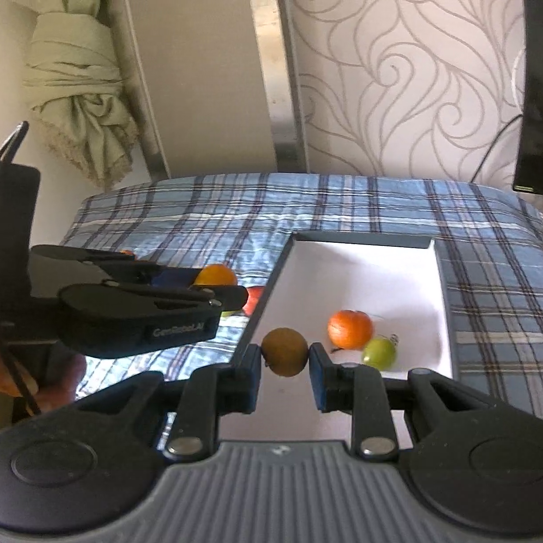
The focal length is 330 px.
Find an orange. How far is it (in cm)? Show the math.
Position in the image: (349, 329)
Edges: (327, 329), (373, 329)
Size in pixels = 373 - 327 = 46 px
Physical size ≈ 4.0 cm
Distance = focal length * physical size / size in pixels = 330 * 4.0 / 46 = 28.7 cm
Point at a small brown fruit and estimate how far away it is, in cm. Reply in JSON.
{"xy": [285, 349], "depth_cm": 13.4}
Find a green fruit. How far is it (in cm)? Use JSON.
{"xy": [378, 351], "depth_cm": 25.3}
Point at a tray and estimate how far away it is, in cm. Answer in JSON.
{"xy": [386, 276], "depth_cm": 36.2}
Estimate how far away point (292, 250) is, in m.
0.390
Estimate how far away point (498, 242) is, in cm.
38.8
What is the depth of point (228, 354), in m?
0.307
